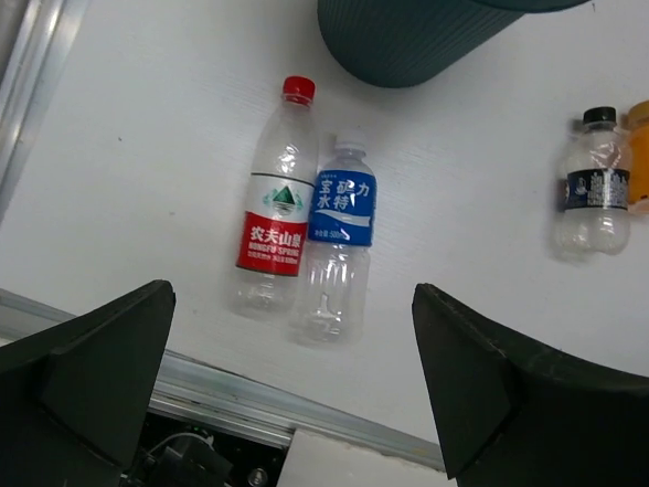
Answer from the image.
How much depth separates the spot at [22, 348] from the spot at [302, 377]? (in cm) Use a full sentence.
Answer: The depth offset of the spot at [302, 377] relative to the spot at [22, 348] is 38.1 cm.
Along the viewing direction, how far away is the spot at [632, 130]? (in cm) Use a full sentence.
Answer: Along the camera's viewing axis, the spot at [632, 130] is 48.6 cm out.
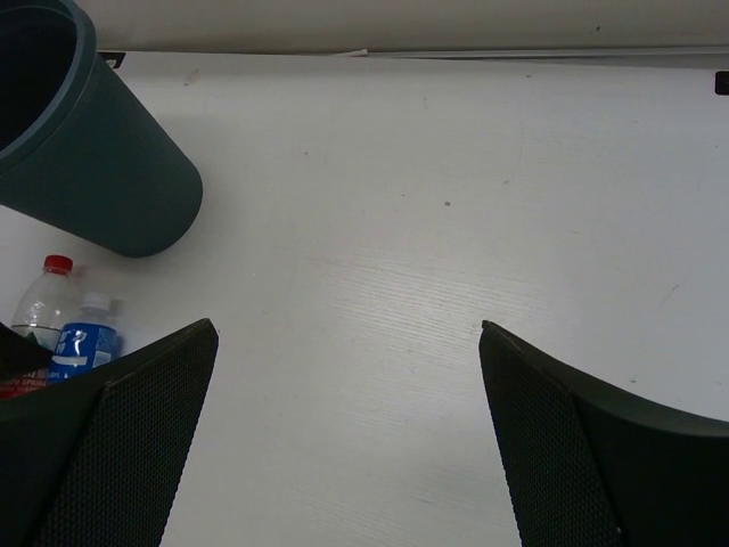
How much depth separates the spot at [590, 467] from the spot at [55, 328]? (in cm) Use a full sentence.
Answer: The depth offset of the spot at [55, 328] relative to the spot at [590, 467] is 46.5 cm.
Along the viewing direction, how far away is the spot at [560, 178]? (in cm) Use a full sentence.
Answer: Along the camera's viewing axis, the spot at [560, 178] is 51.3 cm out.
